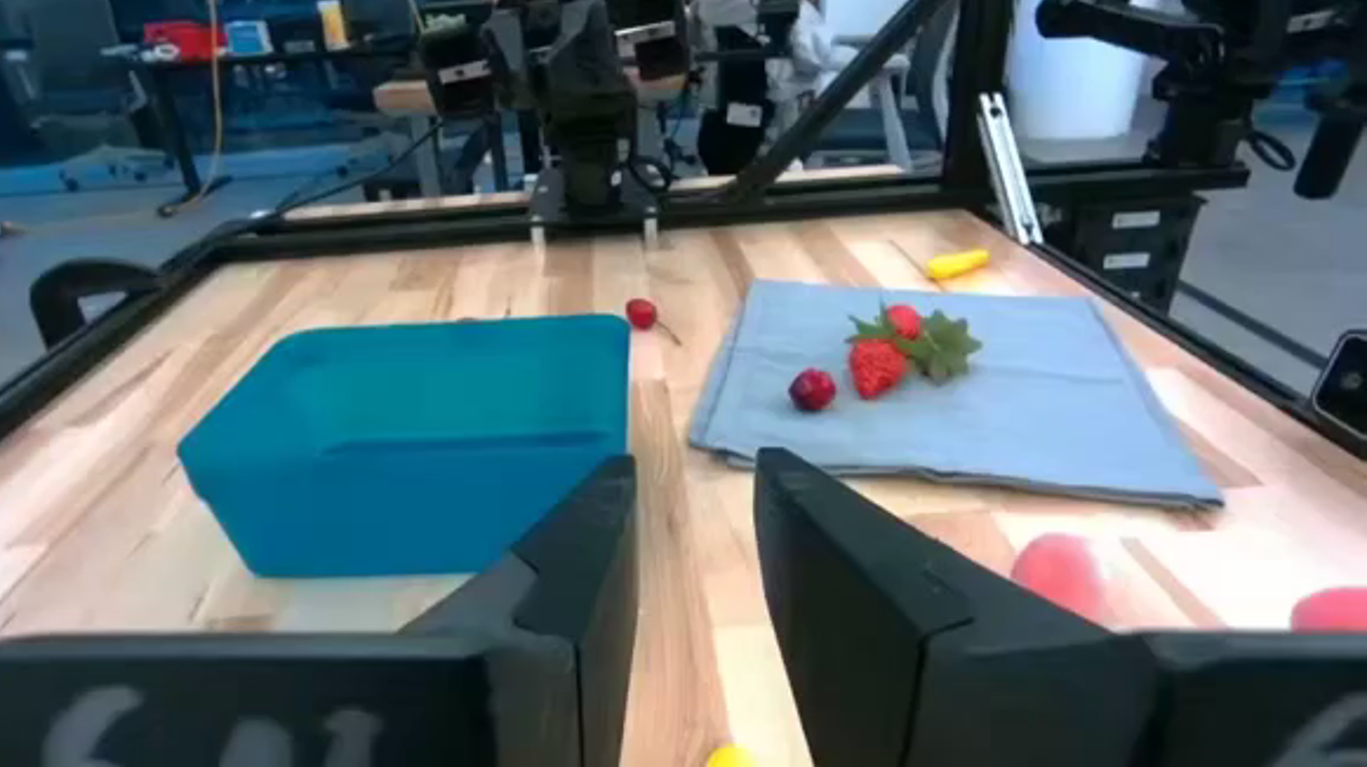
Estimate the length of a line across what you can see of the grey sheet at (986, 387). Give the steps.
True size ~ 24.4 cm
Edges: (714, 361), (1161, 405)
Size in pixels = sqrt((1161 - 714)**2 + (405 - 361)**2) = 449 px
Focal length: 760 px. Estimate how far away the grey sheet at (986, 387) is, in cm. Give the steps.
Distance = focal length * true size / size in pixels = 760 * 24.4 / 449 = 41.3 cm
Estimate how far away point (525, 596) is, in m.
0.065
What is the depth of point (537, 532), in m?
0.079
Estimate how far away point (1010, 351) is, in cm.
46.8
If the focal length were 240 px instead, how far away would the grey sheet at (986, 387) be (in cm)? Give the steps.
Distance = focal length * true size / size in pixels = 240 * 24.4 / 449 = 13.0 cm
